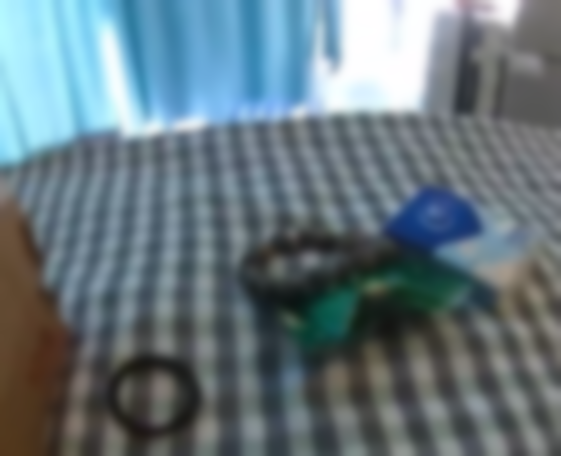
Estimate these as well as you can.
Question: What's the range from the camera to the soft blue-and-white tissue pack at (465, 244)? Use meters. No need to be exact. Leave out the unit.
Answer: 0.20

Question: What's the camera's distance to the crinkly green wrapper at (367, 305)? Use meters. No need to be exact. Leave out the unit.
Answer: 0.18

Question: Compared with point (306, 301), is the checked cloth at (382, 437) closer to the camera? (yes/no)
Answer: Yes

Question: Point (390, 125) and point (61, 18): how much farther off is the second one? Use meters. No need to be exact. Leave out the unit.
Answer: 1.05

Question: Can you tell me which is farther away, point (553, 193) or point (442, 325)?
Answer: point (553, 193)

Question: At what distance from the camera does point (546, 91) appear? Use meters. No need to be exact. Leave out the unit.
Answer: 1.40

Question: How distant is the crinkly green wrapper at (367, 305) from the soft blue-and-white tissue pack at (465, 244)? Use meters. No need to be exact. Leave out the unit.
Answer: 0.06

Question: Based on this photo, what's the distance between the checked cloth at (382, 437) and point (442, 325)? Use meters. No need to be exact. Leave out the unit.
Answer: 0.06

